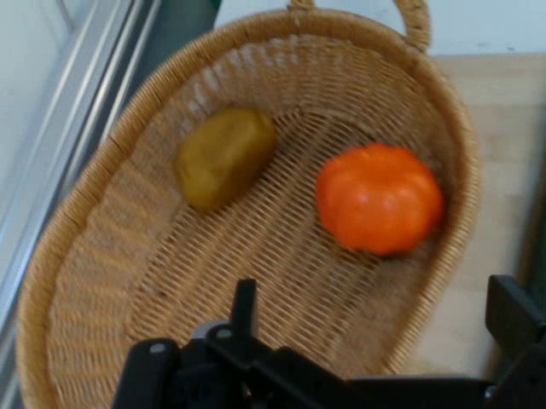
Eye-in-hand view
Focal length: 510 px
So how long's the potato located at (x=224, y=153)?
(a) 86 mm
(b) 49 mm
(a)
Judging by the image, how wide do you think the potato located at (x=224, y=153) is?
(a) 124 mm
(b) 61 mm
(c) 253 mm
(b)
